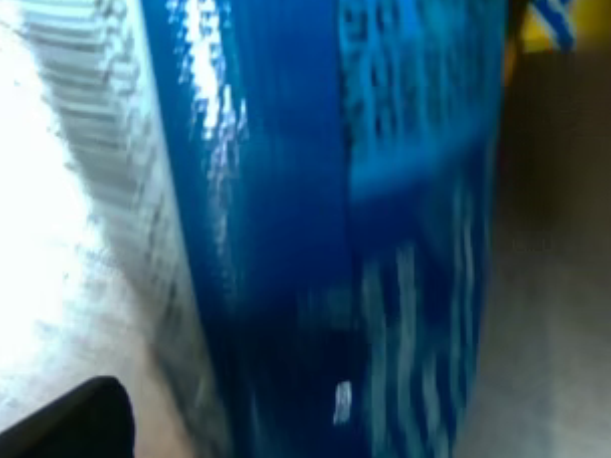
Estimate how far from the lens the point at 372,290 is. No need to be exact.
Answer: 5 centimetres
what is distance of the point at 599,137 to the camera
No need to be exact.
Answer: 9 centimetres
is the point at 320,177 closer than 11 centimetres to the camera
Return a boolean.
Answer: True
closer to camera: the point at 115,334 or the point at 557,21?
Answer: The point at 557,21
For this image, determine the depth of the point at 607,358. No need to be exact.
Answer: 11 centimetres
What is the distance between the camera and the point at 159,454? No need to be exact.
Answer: 12 centimetres
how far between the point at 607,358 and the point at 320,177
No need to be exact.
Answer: 9 centimetres
